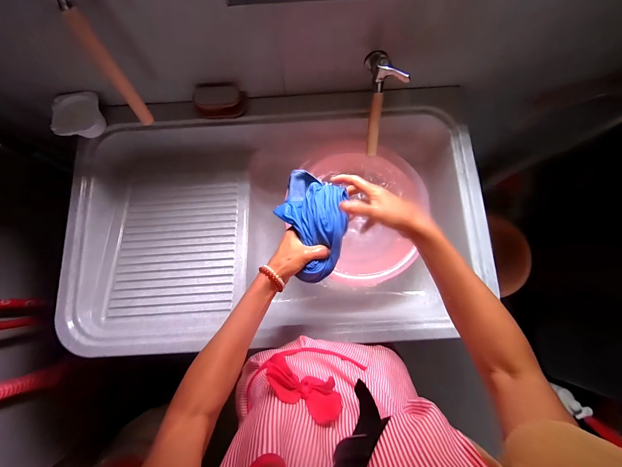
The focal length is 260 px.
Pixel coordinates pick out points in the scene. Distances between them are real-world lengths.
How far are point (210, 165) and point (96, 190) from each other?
0.276 meters

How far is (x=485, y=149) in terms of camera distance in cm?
100.7

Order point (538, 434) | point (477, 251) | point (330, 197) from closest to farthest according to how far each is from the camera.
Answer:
1. point (538, 434)
2. point (330, 197)
3. point (477, 251)

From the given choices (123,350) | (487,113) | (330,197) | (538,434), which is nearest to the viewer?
(538,434)

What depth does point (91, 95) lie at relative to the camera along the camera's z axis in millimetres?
545

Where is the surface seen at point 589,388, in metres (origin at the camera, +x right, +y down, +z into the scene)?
(1.157, 0.641, 1.094)

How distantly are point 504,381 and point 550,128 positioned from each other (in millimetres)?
869

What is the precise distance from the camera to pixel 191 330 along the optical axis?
53.4 cm

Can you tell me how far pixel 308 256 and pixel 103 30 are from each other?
19.89 inches

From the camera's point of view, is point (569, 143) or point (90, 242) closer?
point (90, 242)

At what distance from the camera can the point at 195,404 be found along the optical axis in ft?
1.015

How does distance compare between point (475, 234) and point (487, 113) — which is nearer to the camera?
point (475, 234)

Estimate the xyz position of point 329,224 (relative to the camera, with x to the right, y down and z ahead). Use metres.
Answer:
(0.028, -0.013, 0.398)

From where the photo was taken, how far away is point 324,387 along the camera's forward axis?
303mm

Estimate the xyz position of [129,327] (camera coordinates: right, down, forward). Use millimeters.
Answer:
(-364, 189, 529)

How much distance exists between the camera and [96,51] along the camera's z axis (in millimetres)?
389

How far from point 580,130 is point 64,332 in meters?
1.333

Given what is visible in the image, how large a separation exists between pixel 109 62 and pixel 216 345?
1.500ft

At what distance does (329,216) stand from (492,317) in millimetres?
242

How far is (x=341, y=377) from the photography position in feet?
1.215

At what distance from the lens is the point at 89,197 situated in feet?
1.879

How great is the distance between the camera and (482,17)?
2.860 feet

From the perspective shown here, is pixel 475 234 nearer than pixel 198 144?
Yes
